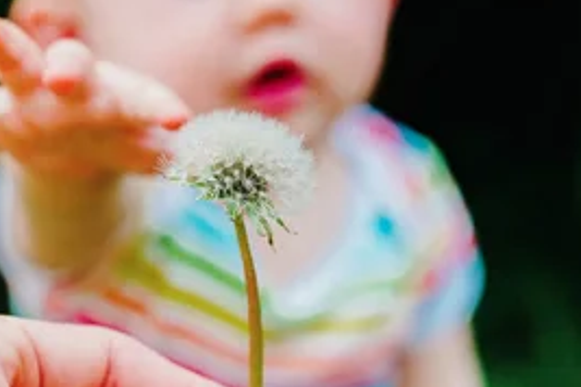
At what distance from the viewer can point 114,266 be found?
1.21m

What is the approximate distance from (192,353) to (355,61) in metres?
0.28

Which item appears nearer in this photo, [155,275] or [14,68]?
[14,68]

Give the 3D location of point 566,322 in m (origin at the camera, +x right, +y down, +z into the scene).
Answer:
(0.43, 0.20, 2.31)

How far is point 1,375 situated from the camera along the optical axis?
2.95 feet

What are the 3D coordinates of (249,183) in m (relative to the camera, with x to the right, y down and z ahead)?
(-0.02, -0.01, 0.77)

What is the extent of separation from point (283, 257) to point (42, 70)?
17.0 inches

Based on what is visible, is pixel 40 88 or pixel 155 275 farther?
pixel 155 275

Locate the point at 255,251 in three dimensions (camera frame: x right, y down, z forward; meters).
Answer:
(-0.03, 0.05, 1.30)

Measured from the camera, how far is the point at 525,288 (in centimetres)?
238

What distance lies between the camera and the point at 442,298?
1374mm

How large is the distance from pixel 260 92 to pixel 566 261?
4.60 feet

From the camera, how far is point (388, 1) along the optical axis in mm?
1310

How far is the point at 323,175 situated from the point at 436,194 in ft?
0.45

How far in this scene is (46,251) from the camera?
1.15 meters

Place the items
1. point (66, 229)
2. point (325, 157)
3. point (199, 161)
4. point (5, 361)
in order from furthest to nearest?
point (325, 157) > point (66, 229) > point (5, 361) > point (199, 161)

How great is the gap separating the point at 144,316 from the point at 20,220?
0.48ft

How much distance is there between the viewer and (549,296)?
2364 millimetres

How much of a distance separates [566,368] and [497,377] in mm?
102

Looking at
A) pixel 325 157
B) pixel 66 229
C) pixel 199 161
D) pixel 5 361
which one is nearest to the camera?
pixel 199 161

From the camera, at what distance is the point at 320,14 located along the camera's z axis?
46.7 inches

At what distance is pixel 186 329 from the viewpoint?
124cm

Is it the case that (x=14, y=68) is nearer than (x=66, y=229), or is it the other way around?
(x=14, y=68)
